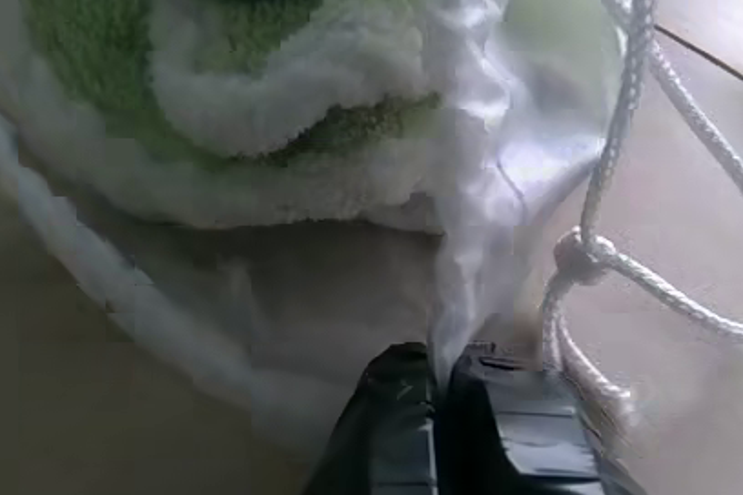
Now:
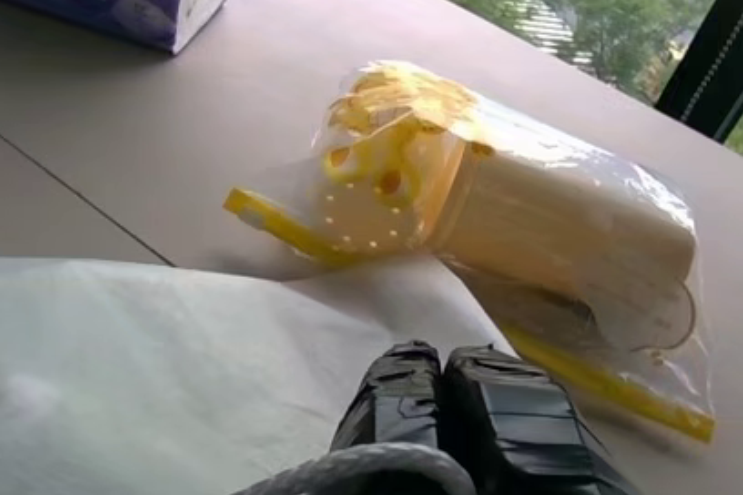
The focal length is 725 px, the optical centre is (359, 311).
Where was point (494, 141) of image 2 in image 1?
out of view
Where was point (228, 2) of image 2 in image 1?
out of view
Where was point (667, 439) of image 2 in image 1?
out of view
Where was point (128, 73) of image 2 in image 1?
out of view
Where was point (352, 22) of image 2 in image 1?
out of view
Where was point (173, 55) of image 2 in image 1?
out of view
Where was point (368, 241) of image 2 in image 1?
out of view
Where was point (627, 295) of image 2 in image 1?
out of view
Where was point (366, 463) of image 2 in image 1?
on the gripper
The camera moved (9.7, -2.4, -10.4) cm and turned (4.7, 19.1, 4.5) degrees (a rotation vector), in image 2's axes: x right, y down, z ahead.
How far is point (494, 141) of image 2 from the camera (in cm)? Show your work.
Match in image 1: out of view, so can't triangulate
Estimated depth ≈ 29.8 cm
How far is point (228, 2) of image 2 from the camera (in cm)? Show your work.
Match in image 1: out of view, so can't triangulate
Estimated depth ≈ 47.4 cm
